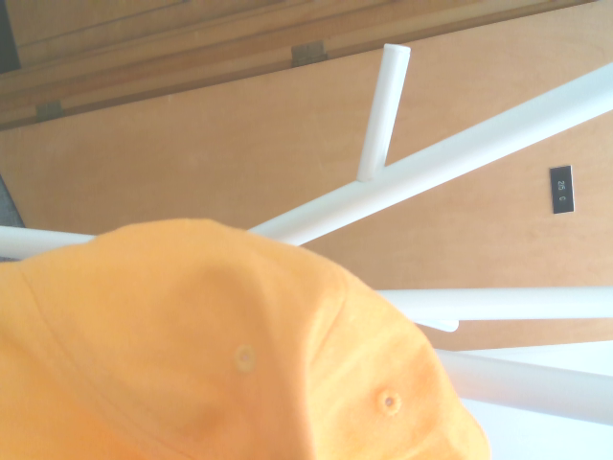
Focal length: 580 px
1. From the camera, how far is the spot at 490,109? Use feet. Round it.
5 ft
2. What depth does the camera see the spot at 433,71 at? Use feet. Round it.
5 ft
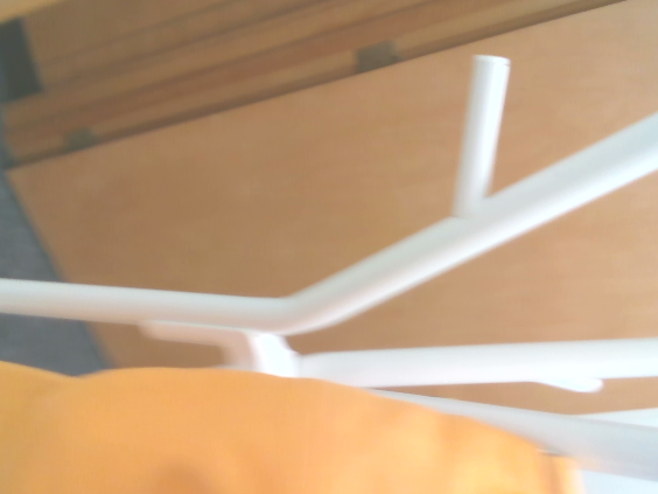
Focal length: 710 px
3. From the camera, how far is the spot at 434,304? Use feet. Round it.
6 ft
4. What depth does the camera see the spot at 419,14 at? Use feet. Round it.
5 ft
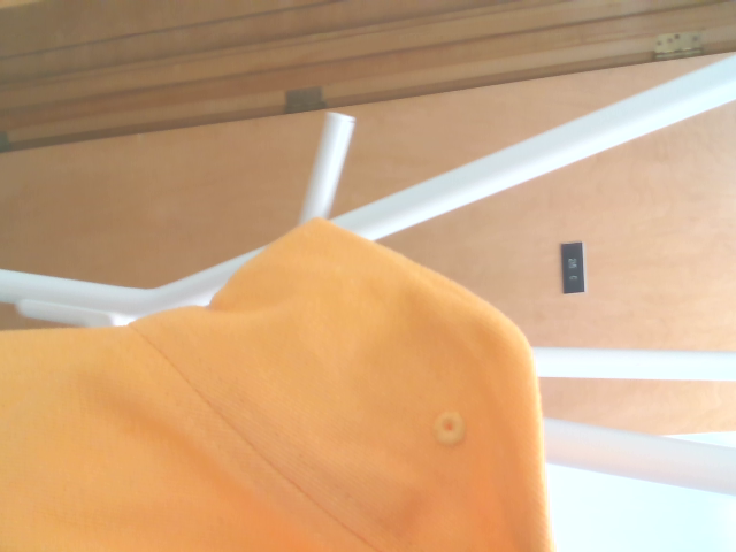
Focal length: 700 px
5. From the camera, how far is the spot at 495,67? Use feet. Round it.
5 ft
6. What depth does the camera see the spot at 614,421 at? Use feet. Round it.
5 ft
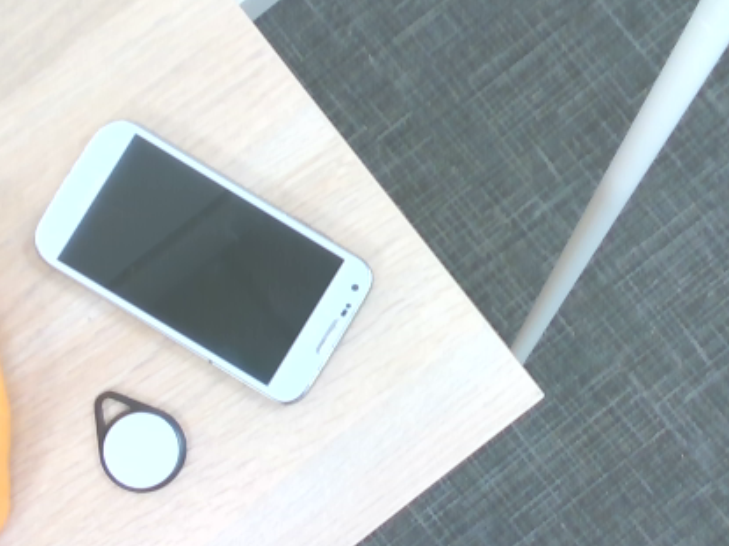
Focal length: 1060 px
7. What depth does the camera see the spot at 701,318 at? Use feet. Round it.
4 ft
